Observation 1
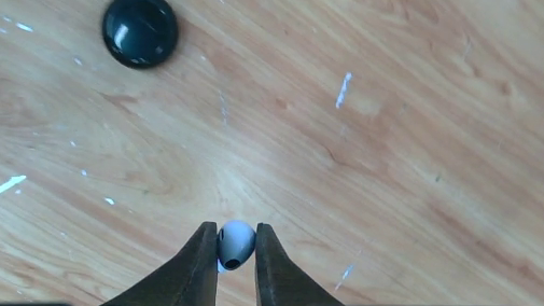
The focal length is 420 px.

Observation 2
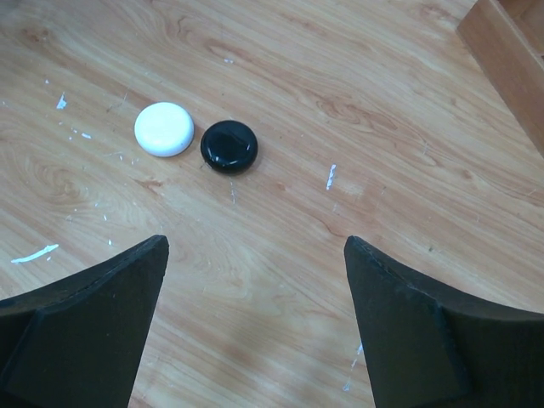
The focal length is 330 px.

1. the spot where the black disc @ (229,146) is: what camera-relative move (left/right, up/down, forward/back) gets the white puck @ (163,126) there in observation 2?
5.6 centimetres to the right, 1.7 centimetres down and 0.0 centimetres back
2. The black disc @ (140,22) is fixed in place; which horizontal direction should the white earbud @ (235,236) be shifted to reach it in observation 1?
Left
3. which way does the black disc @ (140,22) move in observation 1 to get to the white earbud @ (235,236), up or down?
Down
